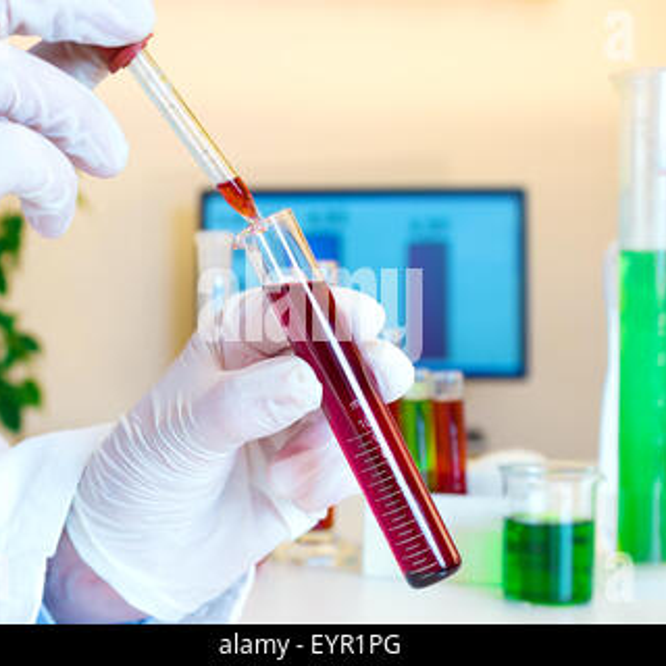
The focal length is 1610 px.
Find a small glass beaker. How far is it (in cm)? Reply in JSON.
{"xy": [548, 531], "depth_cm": 82.5}
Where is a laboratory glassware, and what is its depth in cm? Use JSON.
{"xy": [650, 306], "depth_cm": 91.0}
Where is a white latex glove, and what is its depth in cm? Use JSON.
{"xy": [221, 460], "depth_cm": 74.6}
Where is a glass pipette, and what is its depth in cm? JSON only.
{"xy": [184, 123], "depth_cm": 70.0}
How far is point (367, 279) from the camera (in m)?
0.701
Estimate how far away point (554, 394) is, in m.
2.314
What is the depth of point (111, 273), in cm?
231.3
